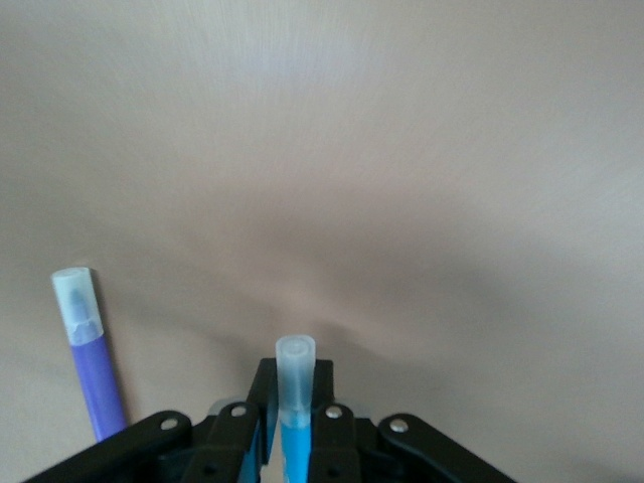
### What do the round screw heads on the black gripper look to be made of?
They look like silvery metal.

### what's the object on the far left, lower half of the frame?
purple marker with a translucent cap

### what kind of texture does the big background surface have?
fine brushed-looking lines

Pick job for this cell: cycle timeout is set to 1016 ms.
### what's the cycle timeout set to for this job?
The cycle timeout is 1016 ms.

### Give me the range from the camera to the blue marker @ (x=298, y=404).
About 15.4 cm

